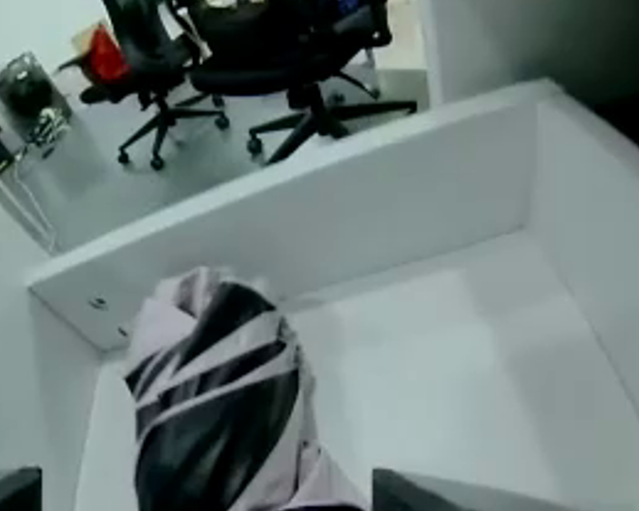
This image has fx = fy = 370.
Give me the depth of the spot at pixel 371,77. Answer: 1.72 m
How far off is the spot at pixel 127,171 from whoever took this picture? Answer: 1.81 m
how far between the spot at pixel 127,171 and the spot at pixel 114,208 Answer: 0.35 m
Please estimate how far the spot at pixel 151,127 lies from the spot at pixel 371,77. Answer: 1.13 m
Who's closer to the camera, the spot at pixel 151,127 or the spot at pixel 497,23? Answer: the spot at pixel 497,23
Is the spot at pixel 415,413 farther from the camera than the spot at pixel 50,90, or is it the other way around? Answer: the spot at pixel 50,90
